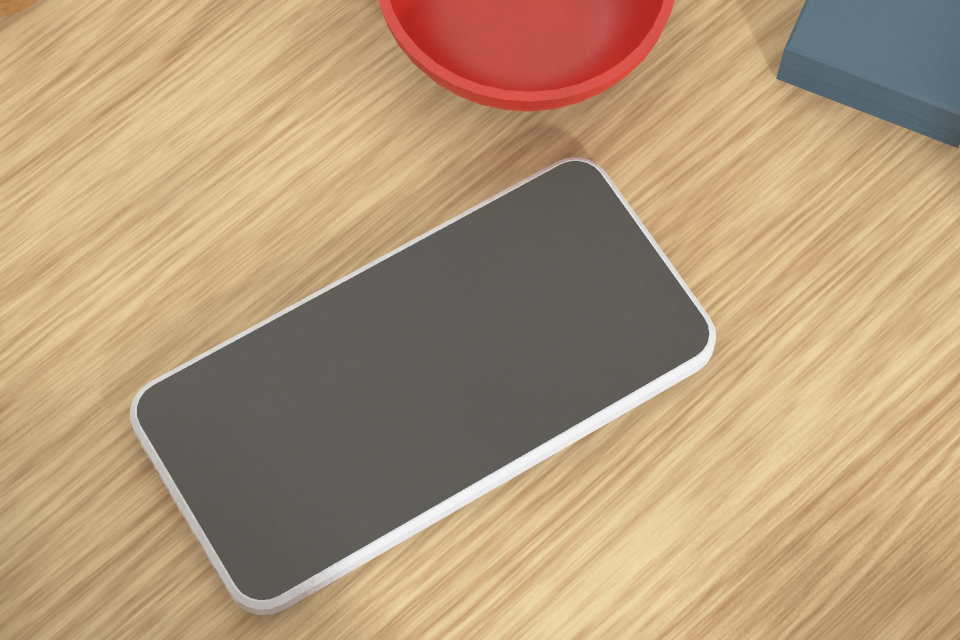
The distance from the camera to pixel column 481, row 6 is 0.643 metres.
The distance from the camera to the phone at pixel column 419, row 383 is 0.590 metres.
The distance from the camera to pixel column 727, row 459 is 0.592 metres.
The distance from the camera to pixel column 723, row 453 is 0.592 metres.
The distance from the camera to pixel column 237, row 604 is 0.571 metres.
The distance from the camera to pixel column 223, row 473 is 0.579 metres.
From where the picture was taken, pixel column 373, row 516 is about 0.575 metres away.
